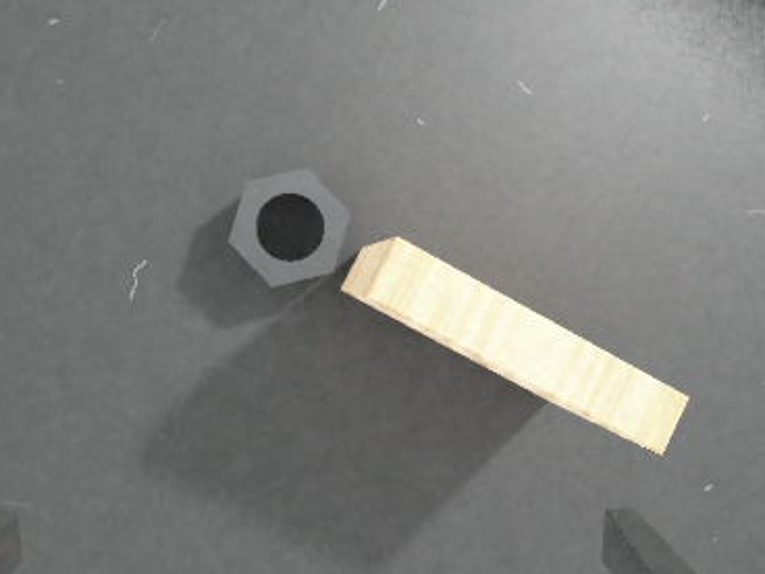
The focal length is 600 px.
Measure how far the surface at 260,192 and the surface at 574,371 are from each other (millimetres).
Roughly 119 millimeters.
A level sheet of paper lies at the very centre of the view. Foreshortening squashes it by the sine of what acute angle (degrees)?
Roughly 81 deg.
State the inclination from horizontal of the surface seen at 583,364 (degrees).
Roughly 0 deg.
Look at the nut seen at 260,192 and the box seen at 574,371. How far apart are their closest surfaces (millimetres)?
Roughly 7 millimeters.
